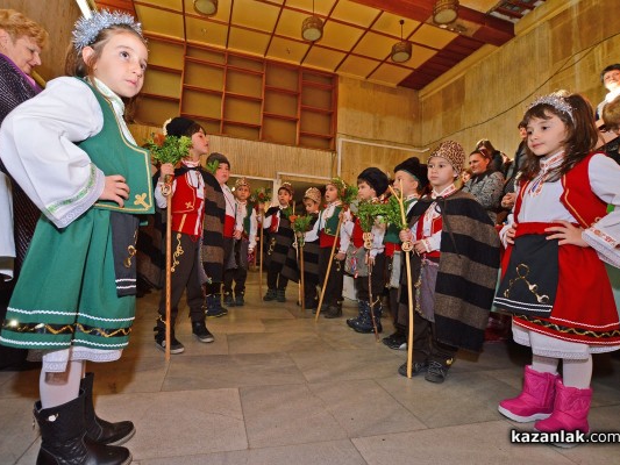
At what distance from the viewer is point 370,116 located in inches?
450

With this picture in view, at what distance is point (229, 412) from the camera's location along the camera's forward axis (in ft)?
5.73

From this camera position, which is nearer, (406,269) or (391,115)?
(406,269)

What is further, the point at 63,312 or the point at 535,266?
the point at 535,266

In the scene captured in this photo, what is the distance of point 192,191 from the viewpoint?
2.86 metres

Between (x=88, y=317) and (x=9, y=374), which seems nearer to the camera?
(x=88, y=317)

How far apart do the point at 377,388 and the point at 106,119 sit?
2.06m

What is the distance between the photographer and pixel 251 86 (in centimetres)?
1066

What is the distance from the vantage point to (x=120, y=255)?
1.18m

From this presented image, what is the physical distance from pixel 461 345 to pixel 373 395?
69 cm

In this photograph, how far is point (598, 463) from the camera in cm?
150

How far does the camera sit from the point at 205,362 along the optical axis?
97.3 inches

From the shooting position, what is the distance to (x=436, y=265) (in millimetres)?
2487

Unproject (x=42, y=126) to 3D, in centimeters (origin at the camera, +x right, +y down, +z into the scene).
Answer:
(-80, -32, 98)

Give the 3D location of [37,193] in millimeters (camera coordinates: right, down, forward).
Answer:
(-825, -118, 992)

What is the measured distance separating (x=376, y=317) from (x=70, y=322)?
132 inches

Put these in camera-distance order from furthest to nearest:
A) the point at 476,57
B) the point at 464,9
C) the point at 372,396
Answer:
the point at 476,57
the point at 464,9
the point at 372,396

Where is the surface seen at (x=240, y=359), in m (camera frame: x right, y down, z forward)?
(-0.54, 0.97, 2.56)

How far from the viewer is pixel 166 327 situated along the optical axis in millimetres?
2483

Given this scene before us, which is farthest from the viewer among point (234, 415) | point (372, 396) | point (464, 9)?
point (464, 9)

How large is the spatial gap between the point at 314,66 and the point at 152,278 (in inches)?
396

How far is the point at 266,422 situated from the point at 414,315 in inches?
59.2

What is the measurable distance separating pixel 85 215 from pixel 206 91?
1028cm
